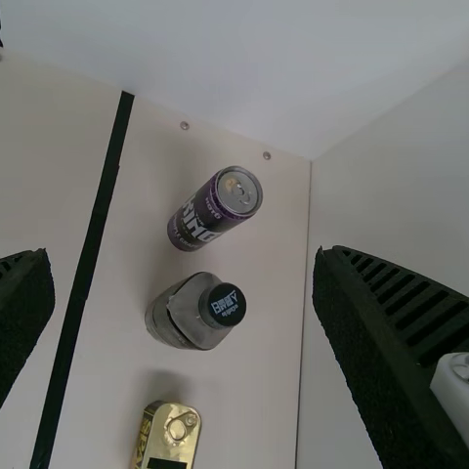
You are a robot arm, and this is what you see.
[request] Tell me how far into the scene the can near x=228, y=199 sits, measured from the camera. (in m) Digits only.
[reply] 0.381
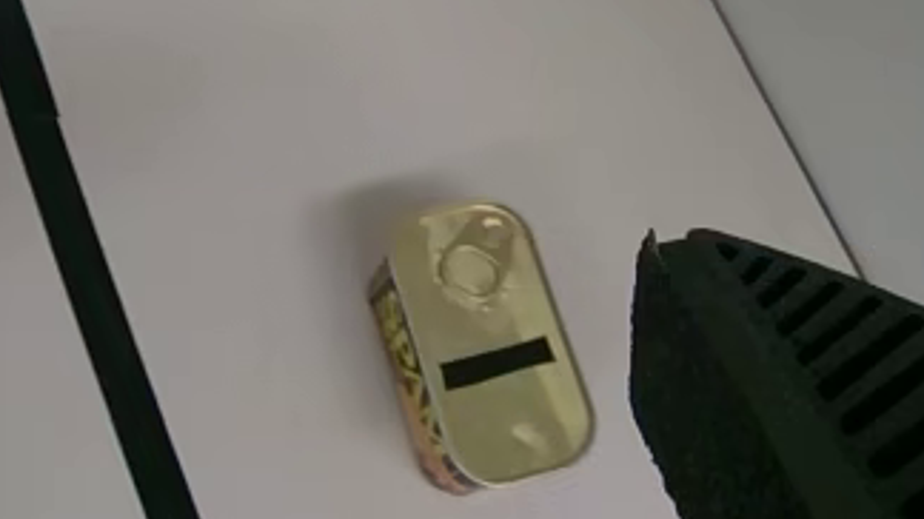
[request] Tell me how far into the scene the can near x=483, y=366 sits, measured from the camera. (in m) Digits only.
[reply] 0.395
